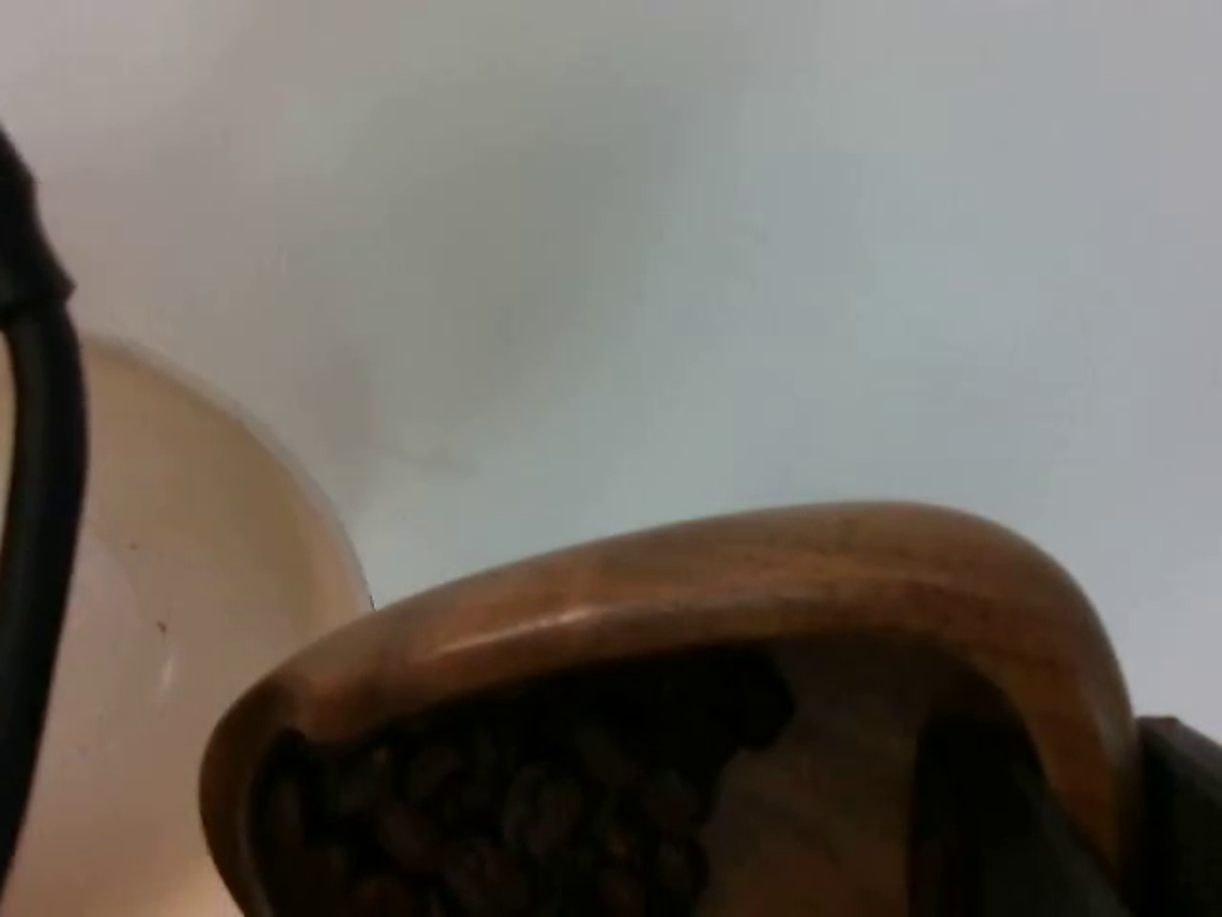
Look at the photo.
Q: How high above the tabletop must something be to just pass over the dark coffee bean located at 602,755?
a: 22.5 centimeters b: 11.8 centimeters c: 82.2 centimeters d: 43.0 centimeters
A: a
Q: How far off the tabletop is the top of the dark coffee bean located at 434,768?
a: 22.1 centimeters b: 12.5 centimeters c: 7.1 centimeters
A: a
